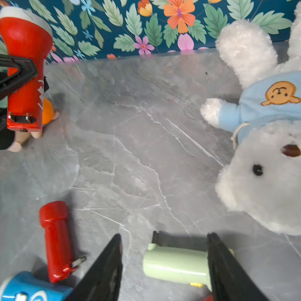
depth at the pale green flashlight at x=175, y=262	0.224m.
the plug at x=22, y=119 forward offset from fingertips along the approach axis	0.102m.
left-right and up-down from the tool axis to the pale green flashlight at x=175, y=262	0.018m to the right and 0.141m down.
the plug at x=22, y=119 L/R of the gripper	Left.
